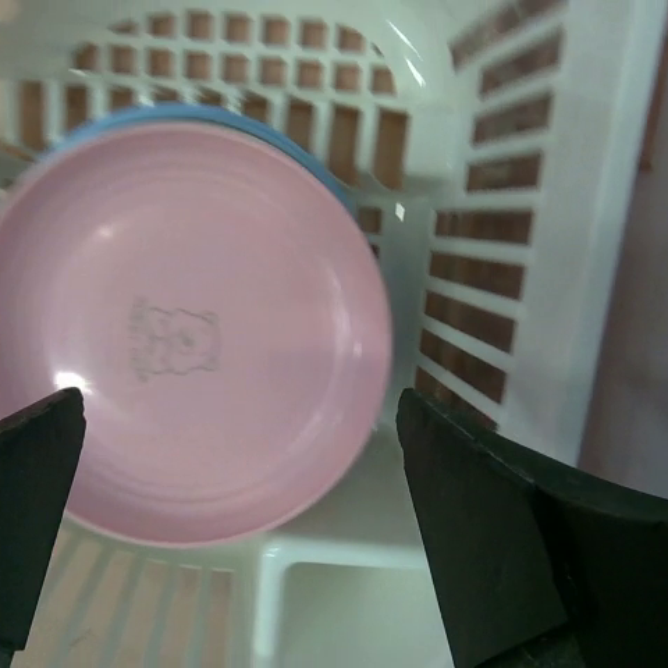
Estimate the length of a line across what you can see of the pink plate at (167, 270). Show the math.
Actual size ~ 20.3 cm
Edges: (28, 173), (329, 488)
Size in the image = sqrt((329 - 28)**2 + (488 - 173)**2) = 436 px
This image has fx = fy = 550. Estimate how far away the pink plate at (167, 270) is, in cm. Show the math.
Distance from the camera = focal length * actual size / size in the image = 550 * 20.3 / 436 = 25.6 cm
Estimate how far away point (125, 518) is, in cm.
27.6
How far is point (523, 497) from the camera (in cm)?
7.8
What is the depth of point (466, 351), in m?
0.258
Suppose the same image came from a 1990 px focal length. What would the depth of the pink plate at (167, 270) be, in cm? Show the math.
Distance from the camera = focal length * actual size / size in the image = 1990 * 20.3 / 436 = 92.7 cm
